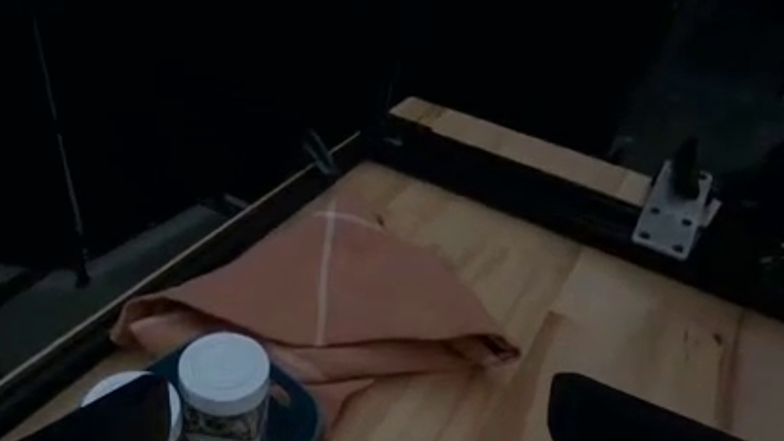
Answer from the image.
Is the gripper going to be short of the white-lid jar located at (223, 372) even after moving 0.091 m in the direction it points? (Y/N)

Y.

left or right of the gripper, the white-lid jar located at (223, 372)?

left

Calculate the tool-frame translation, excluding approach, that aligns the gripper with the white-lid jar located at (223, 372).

Left 0.053 m, down 0.081 m.

